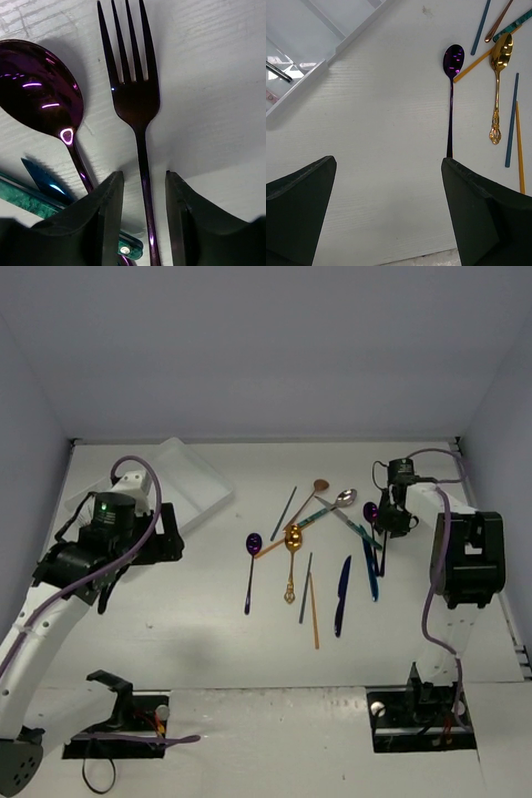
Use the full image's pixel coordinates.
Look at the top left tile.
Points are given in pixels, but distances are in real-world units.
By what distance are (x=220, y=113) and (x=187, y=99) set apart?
0.02 m

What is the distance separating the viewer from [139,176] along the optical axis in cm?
14.7

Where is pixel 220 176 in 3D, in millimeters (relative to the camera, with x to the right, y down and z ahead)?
(50, 25, 144)

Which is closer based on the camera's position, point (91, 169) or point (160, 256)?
point (91, 169)

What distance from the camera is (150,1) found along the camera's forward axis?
0.363 feet

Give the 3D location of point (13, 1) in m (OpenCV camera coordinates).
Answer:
(-0.052, -0.057, 0.114)

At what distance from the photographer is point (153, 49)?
0.12 metres

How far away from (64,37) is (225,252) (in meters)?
0.11

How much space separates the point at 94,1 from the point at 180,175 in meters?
0.10

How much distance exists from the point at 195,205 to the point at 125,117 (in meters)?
0.06

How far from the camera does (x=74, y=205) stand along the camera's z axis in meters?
0.09

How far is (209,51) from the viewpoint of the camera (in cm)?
11.8

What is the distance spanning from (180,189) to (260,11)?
84mm

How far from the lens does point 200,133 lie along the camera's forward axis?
13.4 cm

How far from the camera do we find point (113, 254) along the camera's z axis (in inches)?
3.86

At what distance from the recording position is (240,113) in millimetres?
128

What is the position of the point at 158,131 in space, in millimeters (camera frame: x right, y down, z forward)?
(14, -1, 135)

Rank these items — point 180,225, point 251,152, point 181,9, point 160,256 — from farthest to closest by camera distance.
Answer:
1. point 160,256
2. point 251,152
3. point 181,9
4. point 180,225

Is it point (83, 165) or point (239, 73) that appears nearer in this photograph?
point (239, 73)

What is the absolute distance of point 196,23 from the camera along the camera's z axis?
0.371ft

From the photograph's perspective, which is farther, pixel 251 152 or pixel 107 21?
pixel 251 152

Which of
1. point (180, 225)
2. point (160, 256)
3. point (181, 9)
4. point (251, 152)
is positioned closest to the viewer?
point (180, 225)

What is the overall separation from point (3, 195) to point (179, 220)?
11.0 cm
